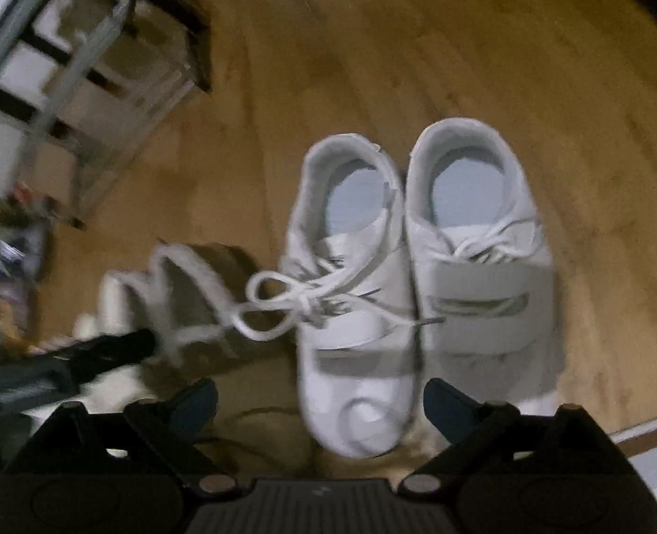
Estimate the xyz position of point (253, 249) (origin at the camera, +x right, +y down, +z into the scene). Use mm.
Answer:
(-83, -20, 386)

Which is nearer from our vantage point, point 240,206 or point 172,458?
point 172,458

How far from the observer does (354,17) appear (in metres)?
0.431

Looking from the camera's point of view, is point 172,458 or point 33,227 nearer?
point 172,458

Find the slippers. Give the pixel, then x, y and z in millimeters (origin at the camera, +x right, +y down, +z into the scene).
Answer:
(206, 275), at (-107, 7, 297)

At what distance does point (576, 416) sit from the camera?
6.8cm

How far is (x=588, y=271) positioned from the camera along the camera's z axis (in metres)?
0.246

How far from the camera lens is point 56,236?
2.223 ft

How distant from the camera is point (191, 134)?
1.649 ft

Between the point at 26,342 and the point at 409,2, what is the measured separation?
1119mm

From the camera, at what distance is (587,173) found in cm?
26.1

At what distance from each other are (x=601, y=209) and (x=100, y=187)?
815 millimetres

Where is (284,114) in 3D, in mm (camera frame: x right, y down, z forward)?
(-56, -200, 426)

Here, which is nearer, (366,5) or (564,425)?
(564,425)

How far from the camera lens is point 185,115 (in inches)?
20.81

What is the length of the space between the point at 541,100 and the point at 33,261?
1.065 metres

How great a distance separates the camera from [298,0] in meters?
0.506

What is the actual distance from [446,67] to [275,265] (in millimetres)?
303
